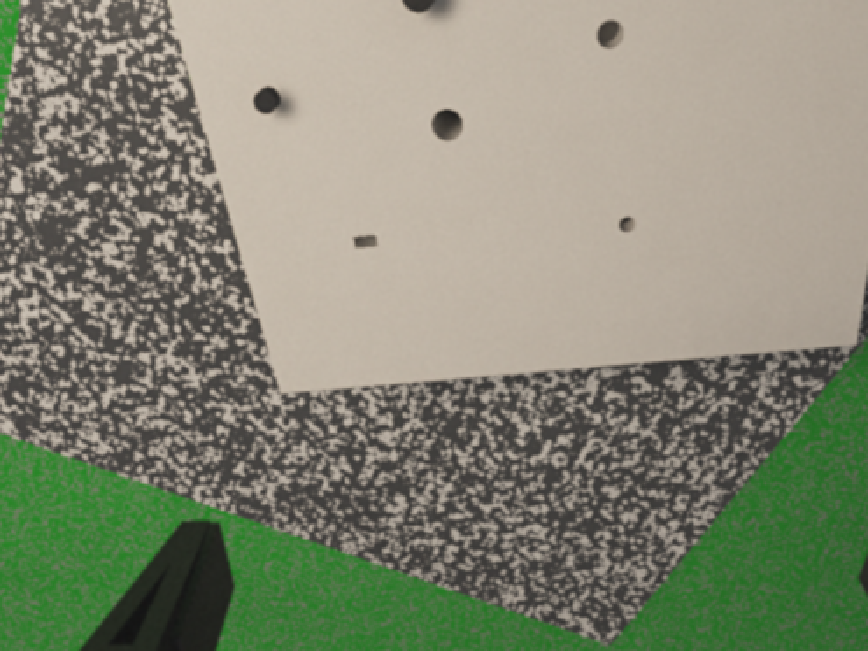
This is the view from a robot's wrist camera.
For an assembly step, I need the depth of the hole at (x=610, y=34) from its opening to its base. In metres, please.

0.011 m

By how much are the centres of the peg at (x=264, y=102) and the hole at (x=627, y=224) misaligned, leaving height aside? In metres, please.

0.121 m

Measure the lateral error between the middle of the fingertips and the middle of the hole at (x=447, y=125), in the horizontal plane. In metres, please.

0.029 m

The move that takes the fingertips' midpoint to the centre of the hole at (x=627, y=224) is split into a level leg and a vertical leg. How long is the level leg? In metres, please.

0.039 m

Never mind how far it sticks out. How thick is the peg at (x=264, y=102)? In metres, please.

0.007 m

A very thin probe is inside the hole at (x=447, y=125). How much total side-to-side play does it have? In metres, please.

0.010 m

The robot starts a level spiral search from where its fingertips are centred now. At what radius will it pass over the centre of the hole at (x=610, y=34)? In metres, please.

0.049 m

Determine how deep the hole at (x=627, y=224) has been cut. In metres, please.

0.009 m

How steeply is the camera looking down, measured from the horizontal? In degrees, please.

62 degrees

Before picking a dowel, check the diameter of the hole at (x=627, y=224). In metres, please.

0.006 m

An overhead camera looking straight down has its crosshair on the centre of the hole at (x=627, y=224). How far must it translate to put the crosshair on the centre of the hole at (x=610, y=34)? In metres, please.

0.060 m

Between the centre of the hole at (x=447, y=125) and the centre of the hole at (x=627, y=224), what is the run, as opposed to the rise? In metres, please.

0.067 m

